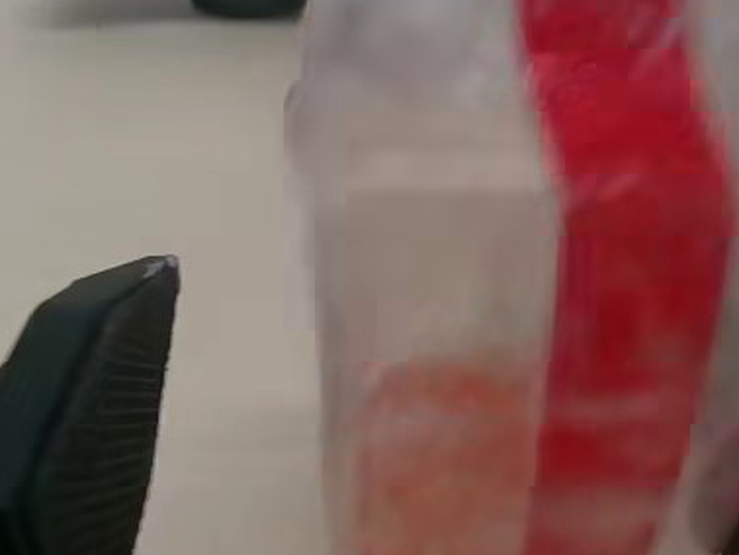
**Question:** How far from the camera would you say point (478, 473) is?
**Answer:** approx. 7.6cm

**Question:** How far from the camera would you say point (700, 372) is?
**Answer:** approx. 6.8cm

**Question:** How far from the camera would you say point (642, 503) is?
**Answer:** approx. 7.4cm

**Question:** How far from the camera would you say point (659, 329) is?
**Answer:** approx. 6.6cm

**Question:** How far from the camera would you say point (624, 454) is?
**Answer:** approx. 7.2cm

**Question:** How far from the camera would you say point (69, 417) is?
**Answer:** approx. 6.6cm

